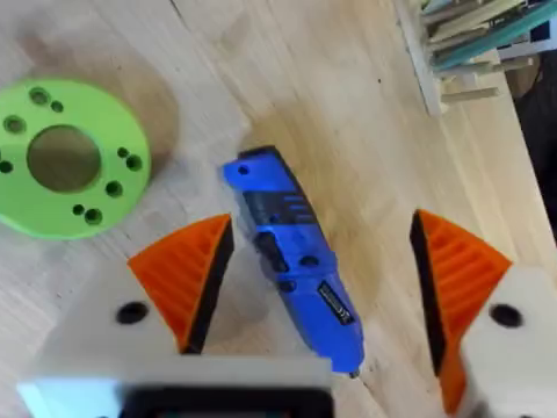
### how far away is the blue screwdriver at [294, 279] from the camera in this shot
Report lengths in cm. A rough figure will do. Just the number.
30

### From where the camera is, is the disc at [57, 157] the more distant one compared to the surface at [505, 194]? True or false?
false

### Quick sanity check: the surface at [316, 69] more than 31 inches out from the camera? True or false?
false

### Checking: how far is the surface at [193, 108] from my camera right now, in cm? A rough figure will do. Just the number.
30

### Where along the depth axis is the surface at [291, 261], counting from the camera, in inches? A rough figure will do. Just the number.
11

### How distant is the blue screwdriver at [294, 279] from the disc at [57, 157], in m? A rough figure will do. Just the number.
0.16

